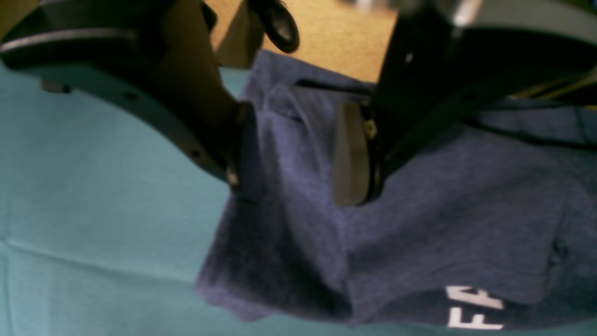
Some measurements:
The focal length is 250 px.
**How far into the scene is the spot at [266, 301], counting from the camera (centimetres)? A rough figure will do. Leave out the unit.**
15

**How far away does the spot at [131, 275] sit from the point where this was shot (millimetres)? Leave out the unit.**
208

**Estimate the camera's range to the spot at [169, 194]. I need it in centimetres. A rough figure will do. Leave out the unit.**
21

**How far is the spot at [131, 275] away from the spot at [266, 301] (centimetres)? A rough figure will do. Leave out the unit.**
13

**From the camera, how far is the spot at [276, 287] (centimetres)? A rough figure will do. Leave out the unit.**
15

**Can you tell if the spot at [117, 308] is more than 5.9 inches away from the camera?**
yes

